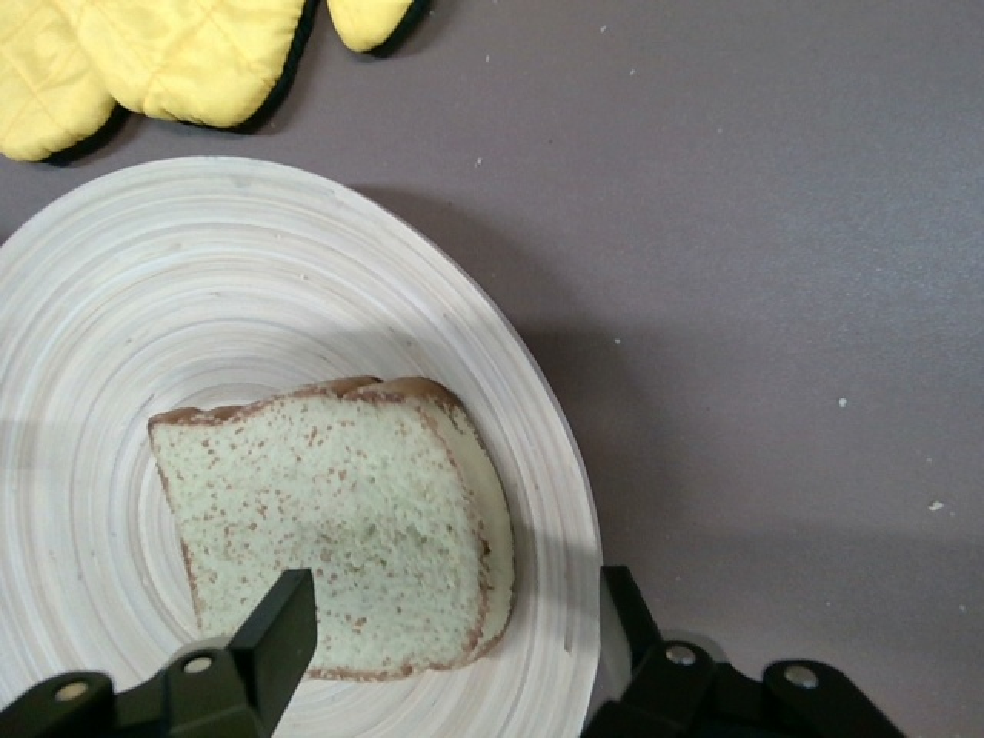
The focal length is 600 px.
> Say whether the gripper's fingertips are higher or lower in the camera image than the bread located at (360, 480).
lower
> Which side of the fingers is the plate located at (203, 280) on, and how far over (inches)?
left 4.1 in
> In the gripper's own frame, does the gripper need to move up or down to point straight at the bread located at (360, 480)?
up
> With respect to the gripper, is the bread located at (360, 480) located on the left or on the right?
left
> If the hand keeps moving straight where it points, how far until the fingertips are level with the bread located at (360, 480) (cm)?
3.1 cm
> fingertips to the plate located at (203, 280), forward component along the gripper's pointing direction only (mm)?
84 mm
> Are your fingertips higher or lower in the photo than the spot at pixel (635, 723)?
higher
